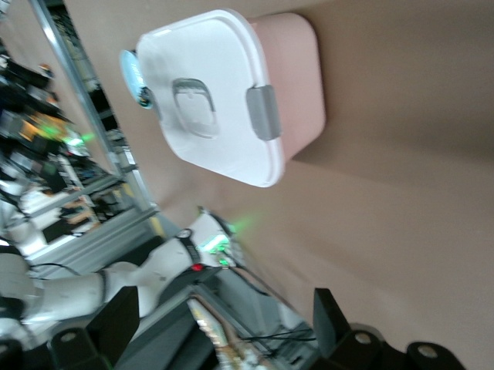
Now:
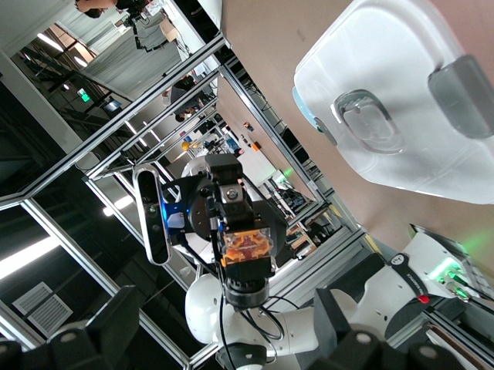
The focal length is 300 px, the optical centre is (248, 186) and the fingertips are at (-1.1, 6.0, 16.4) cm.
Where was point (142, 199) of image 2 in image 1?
out of view
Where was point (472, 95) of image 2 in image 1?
[267, 112]
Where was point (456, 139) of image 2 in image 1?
[252, 137]
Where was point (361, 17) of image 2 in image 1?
[215, 26]
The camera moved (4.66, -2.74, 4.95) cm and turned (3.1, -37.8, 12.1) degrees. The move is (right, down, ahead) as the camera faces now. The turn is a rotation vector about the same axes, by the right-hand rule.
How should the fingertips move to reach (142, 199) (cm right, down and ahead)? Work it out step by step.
In image 1: out of view, so can't triangulate
Depth by eye ≈ 33.4 cm
Right of the camera = (x - centre x) · depth / focal length = (142 - 248) · 33.4 / 300 = -11.8 cm
Down from the camera = (y - centre y) · depth / focal length = (199 - 186) · 33.4 / 300 = 1.4 cm
Offset = (right, down, depth) - fingertips = (-11.8, 1.4, 33.4) - (-1.1, 6.0, 16.4) = (-10.7, -4.6, 17.0) cm
Between the fingers? no
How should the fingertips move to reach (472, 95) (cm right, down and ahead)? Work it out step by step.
In image 1: (267, 112)
Lens distortion: small, but the point shifts too little to triangulate reliably
Depth by eye ≈ 22.8 cm
Right of the camera ≈ 17.3 cm
Down from the camera ≈ -7.0 cm
Offset = (right, down, depth) - fingertips = (17.3, -7.0, 22.8) - (-1.1, 6.0, 16.4) = (18.4, -13.0, 6.4) cm
Between the fingers? no
